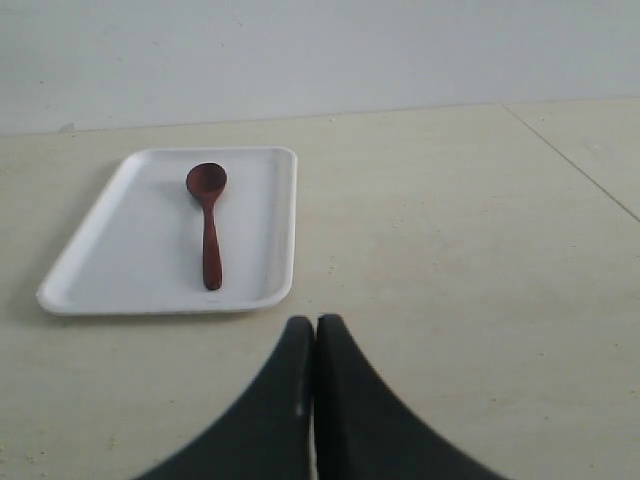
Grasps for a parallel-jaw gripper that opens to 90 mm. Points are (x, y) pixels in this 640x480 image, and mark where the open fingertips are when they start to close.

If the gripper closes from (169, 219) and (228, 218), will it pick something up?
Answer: No

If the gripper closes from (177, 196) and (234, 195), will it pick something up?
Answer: Yes

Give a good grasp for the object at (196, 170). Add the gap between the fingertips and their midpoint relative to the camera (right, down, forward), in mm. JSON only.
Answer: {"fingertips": [[175, 196], [236, 195]], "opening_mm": 62, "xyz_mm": [-114, -24, 505]}

